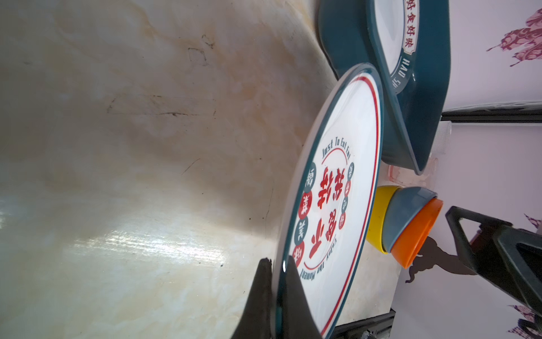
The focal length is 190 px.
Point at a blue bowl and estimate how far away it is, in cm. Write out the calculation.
Pixel: (411, 198)
Edges: (382, 234), (421, 187)
Apparent size = √((421 − 382)² + (234 − 187)²) = 61 px
Physical size ≈ 9.1 cm
Distance from the camera = focal length × physical size ÷ apparent size = 190 × 9.1 ÷ 61 = 28.3 cm
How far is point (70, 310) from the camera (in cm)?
11.7
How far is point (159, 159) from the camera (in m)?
0.136
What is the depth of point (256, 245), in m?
0.209
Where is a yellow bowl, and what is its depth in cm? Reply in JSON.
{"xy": [384, 193], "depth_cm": 31.1}
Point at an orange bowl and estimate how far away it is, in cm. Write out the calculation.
Pixel: (411, 240)
Edges: (398, 262), (435, 198)
Apparent size = √((435 − 398)² + (262 − 198)²) = 74 px
Physical size ≈ 10.4 cm
Distance from the camera = focal length × physical size ÷ apparent size = 190 × 10.4 ÷ 74 = 26.7 cm
